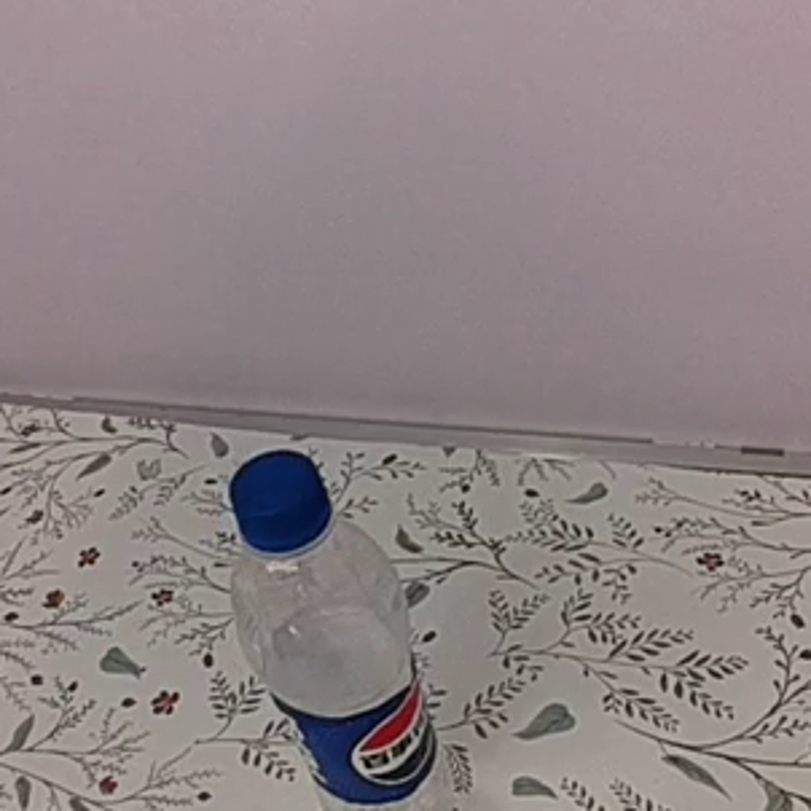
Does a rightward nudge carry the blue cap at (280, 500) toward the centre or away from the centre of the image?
toward the centre
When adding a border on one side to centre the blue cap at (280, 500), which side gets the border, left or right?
left
